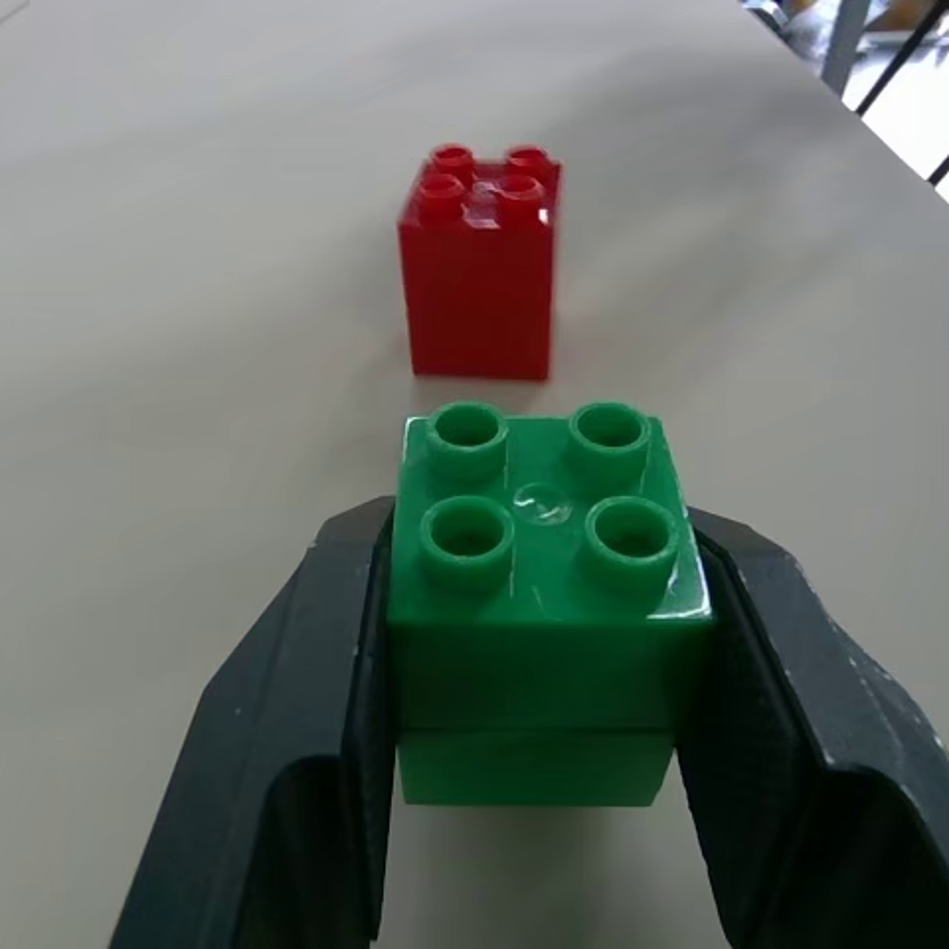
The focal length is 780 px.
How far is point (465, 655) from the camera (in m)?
0.071
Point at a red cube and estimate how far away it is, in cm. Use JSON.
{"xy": [479, 218], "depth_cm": 16.4}
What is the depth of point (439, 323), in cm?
17.5
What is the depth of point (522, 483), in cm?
8.3
